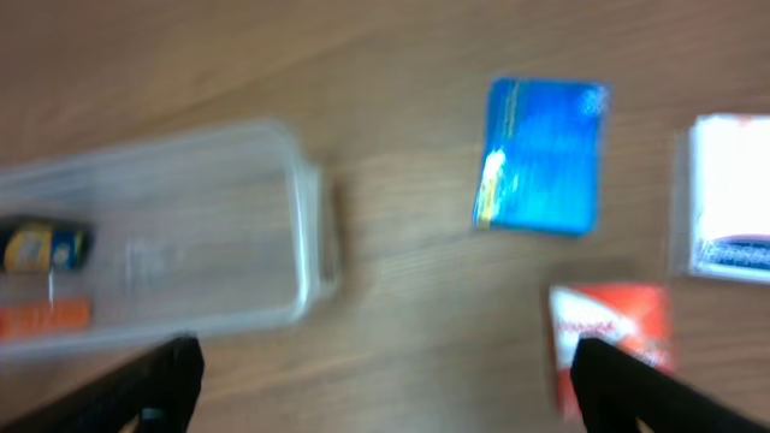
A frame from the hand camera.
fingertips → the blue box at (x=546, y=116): 10.1 inches
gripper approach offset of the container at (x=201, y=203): 10.4 inches
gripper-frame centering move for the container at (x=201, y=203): left: 6.7 inches, then down: 2.8 inches
